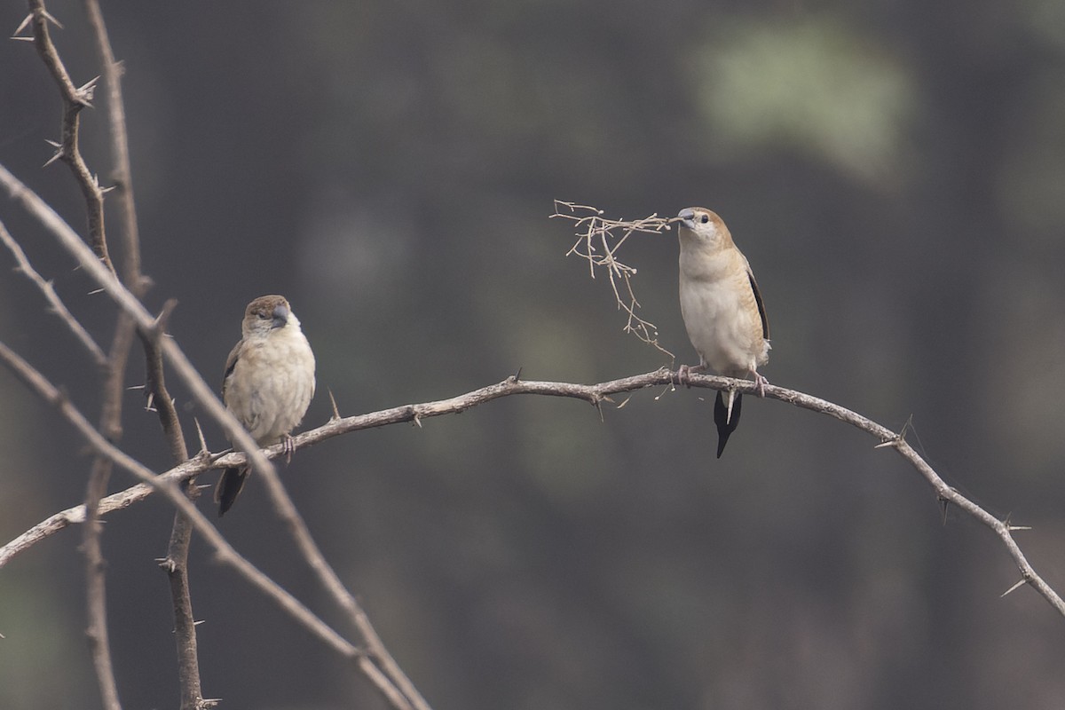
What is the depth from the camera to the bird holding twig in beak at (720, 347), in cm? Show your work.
Edge pixels: (715, 212), (718, 458)
Physical size across the line of sight ≈ 9.4 cm
Size in the image = √((718 - 715)² + (458 - 212)²) = 246 px
Focal length ≈ 18460 px
Distance = focal length × physical size / size in the image = 18460 × 9.4 / 246 = 705.4 cm
